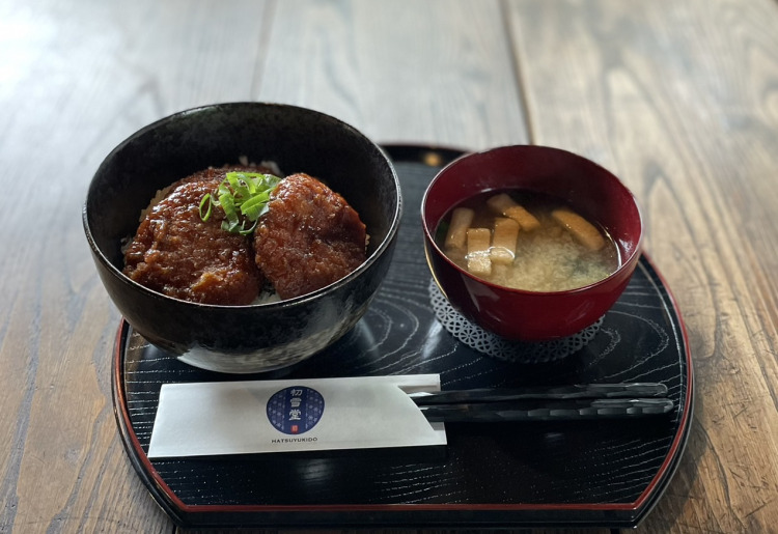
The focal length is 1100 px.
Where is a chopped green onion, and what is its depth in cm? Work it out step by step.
Position in the image: (241, 200)
Edges: (203, 220), (277, 176)
Apparent size = √((277 − 203)² + (220 − 176)²) = 86 px
Actual size ≈ 4.1 cm
Depth = focal length × actual size / apparent size = 1100 × 4.1 / 86 = 52.4 cm
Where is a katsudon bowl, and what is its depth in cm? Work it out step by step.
Position in the image: (219, 149)
Edges: (91, 246), (399, 212)
Apparent size = √((399 − 91)² + (246 − 212)²) = 310 px
Actual size ≈ 15.5 cm
Depth = focal length × actual size / apparent size = 1100 × 15.5 / 310 = 55.0 cm
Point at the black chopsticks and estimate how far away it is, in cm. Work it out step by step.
Position in the image: (546, 403)
Edges: (419, 405), (672, 401)
Apparent size = √((672 − 419)² + (405 − 401)²) = 253 px
Actual size ≈ 12.1 cm
Depth = focal length × actual size / apparent size = 1100 × 12.1 / 253 = 52.6 cm
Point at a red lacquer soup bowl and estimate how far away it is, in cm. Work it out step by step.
Position in the image: (542, 180)
Edges: (421, 203), (633, 270)
Apparent size = √((633 − 421)² + (270 − 203)²) = 222 px
Actual size ≈ 11.4 cm
Depth = focal length × actual size / apparent size = 1100 × 11.4 / 222 = 56.5 cm
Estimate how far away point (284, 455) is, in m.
0.50
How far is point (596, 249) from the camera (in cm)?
57.1
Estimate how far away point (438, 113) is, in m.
0.76
